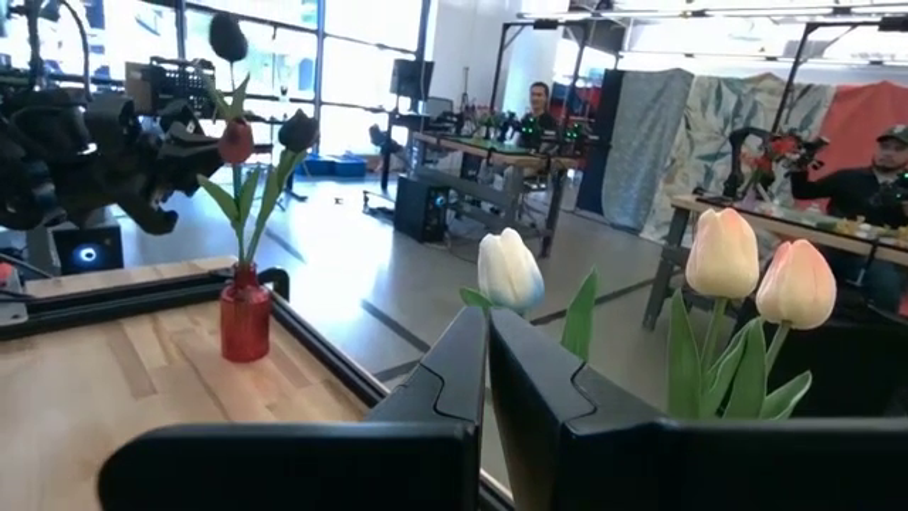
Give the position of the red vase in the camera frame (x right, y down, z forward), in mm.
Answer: [-259, 57, 577]
